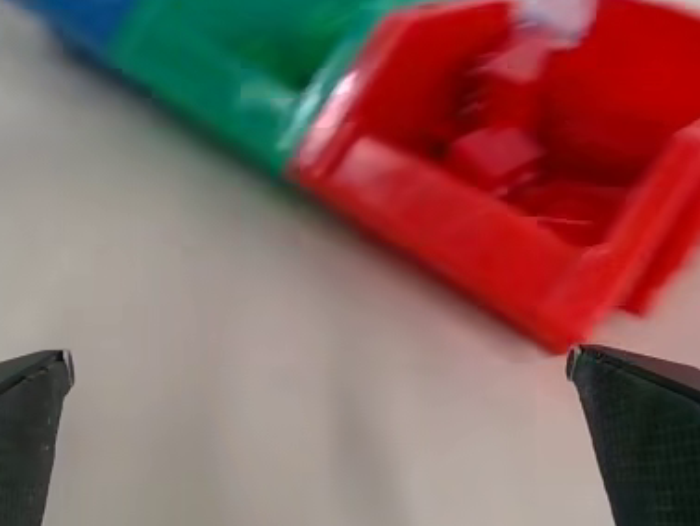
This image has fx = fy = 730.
[INFO] sensor-to-point at 287,489 distance (cm): 18.6
[INFO] the point at 493,206 distance from lens (cm): 24.2
[INFO] the point at 617,225 depth estimate (cm): 22.5
[INFO] the point at 319,149 camera distance (cm): 27.4
[INFO] closer: the point at 265,499 or the point at 662,184: point at 265,499
[INFO] depth at the point at 632,269 (cm): 22.0
